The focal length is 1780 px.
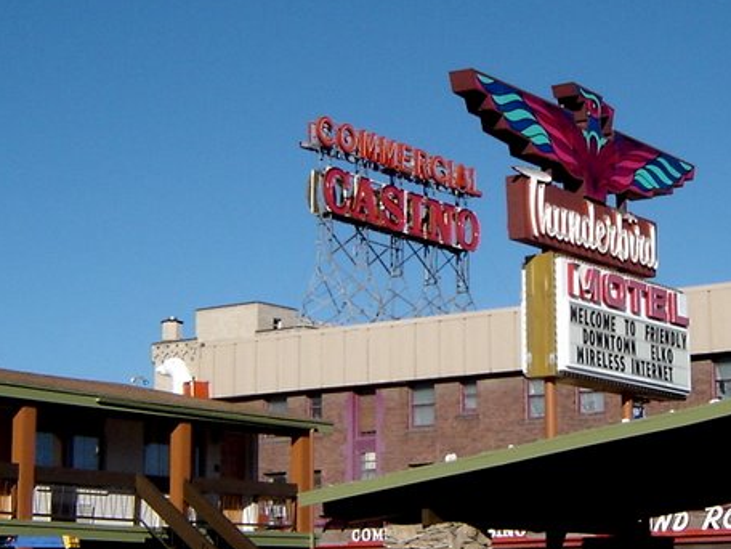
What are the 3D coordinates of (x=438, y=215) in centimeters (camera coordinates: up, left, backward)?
(182, -228, -5545)

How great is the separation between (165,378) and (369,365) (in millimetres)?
8223

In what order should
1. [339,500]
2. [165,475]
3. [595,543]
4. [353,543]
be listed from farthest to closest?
[353,543] → [165,475] → [595,543] → [339,500]

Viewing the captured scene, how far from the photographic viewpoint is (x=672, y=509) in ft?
110

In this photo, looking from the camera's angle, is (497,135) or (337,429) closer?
(497,135)

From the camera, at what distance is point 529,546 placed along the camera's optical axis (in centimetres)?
4490

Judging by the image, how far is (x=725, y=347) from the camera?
44.4 metres

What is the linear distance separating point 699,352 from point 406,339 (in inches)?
347

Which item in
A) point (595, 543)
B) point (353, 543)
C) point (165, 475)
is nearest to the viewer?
point (595, 543)

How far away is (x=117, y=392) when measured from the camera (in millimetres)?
38012

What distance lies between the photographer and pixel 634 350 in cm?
2884

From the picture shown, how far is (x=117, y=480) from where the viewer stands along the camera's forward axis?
3689 centimetres

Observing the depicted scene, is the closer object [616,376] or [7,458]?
[616,376]

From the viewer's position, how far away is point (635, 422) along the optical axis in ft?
74.2

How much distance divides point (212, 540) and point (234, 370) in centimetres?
1603

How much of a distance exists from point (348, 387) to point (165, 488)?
37.9 feet

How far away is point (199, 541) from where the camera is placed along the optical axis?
117 ft

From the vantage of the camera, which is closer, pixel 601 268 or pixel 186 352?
pixel 601 268

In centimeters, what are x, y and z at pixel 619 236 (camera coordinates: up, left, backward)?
(61, -411, -2870)

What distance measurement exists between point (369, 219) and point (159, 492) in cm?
1797

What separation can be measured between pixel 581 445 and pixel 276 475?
30.4 m

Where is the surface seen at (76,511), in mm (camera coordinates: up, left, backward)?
(-4768, 5830, -36005)

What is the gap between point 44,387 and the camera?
35.2m
